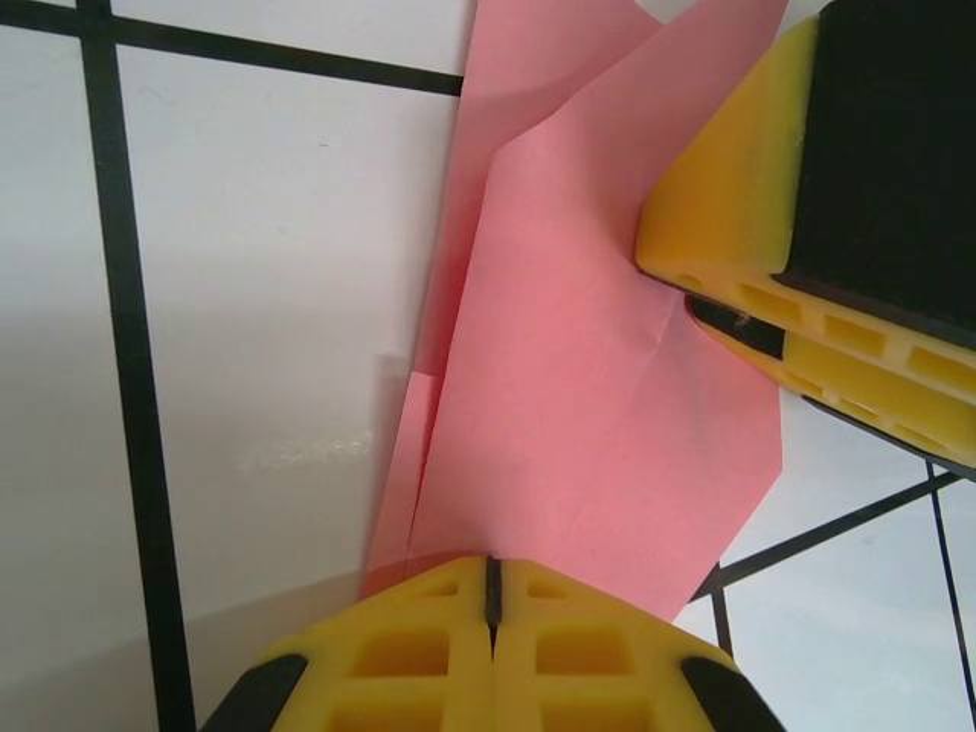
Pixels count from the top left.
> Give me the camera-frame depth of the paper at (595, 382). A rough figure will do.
4 inches
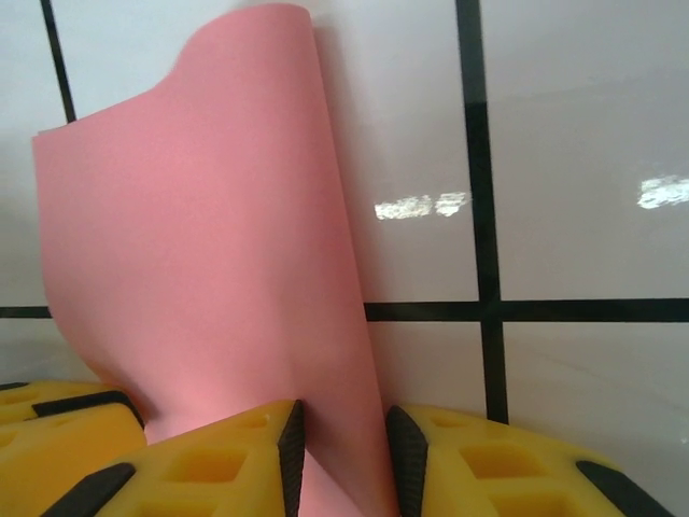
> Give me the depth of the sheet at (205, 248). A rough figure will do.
4 inches
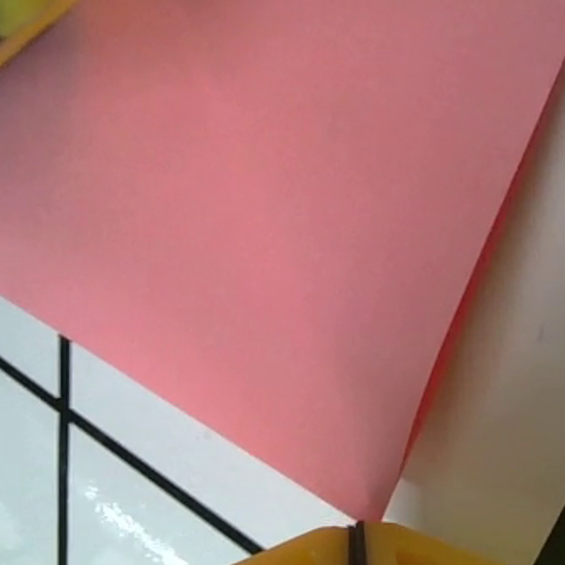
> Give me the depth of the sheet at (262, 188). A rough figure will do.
4 inches
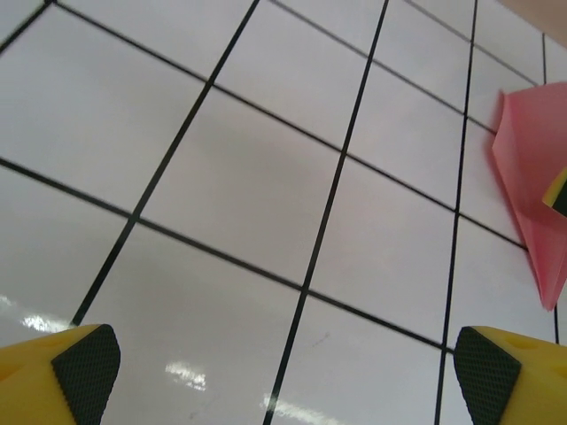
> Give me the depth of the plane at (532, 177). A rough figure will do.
11 inches
